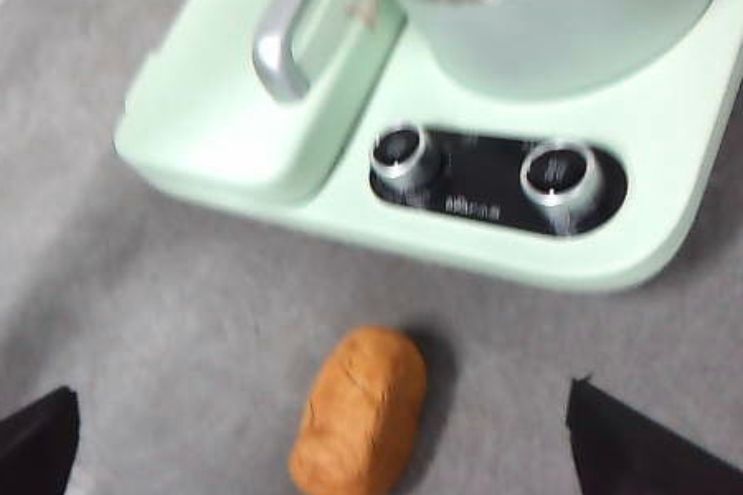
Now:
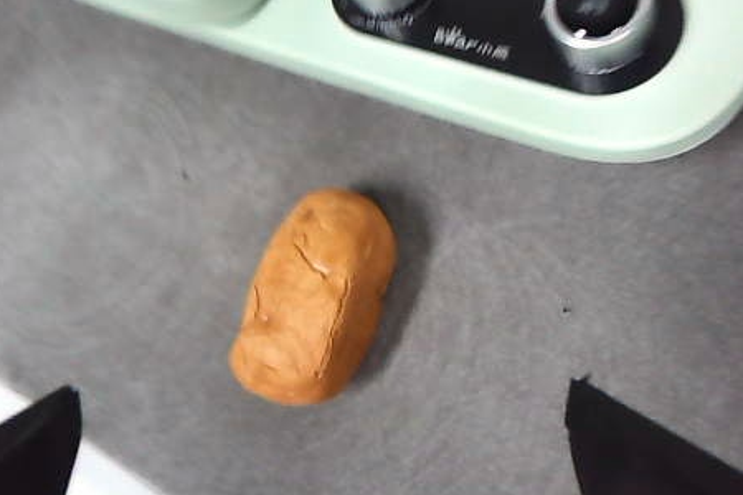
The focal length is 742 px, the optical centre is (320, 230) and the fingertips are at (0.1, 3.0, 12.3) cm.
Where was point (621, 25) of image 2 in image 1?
[575, 186]
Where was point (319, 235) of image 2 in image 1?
[361, 358]
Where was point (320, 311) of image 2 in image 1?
[362, 418]
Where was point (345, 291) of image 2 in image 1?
[382, 401]
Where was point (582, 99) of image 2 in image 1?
[556, 242]
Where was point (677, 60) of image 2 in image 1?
[623, 209]
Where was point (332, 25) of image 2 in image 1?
[370, 201]
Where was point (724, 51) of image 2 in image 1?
[657, 203]
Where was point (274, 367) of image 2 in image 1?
[325, 467]
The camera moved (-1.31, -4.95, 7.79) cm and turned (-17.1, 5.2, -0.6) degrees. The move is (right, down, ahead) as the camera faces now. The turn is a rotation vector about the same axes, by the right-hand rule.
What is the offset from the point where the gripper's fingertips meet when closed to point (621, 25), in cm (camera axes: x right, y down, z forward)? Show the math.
Match in image 1: (575, 186)
Lens distortion: small
Without the rotation = (575, 186) rotated by (17.1, -5.2, 0.6) degrees = (517, -40)
Disparity in x = 517 - 621 = -104 px
Pixels from centre = 517 - 320 = 197 px
Depth = (focal length * move right - pixels from centre * move ahead) / disparity = (742 * (-1.31) - 197 * 7.79) / (-104) = (-972.02 - 1534.63) / (-104) = -2506.65 / (-104) = 24.1 cm
Right of the camera = (x - centre x) * depth / focal length = (621 - 320) * 24.1 / 742 = 9.8 cm
Down from the camera = (y - centre y) * depth / focal length = (25 - 230) * 24.1 / 742 = -6.7 cm
Offset = (right, down, depth) - fingertips = (9.8, -6.7, 24.1) - (0.1, 3.0, 12.3) = (9.7, -9.7, 11.8) cm
If I closed now, would that point be between the fingertips? no
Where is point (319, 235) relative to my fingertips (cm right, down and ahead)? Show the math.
Match in image 1: (361, 358)
Lens distortion: small
Without the rotation = (361, 358) rotated by (17.1, -5.2, 0.6) degrees = (293, 135)
Disparity in y = 135 - 235 = -100 px
Pixels from centre = 135 - 230 = -95 px
Depth = (focal length * move down - pixels from centre * move ahead) / disparity = (742 * (-4.95) - (-95) * 7.79) / (-100) = (-3672.9 - (-740.05)) / (-100) = -2932.85 / (-100) = 29.3 cm
Right of the camera = (x - centre x) * depth / focal length = (319 - 320) * 29.3 / 742 = 0.0 cm
Down from the camera = (y - centre y) * depth / focal length = (235 - 230) * 29.3 / 742 = 0.2 cm
Offset = (right, down, depth) - fingertips = (0.0, 0.2, 29.3) - (0.1, 3.0, 12.3) = (-0.1, -2.8, 17.0) cm
If I closed now, would that point be between the fingertips? no
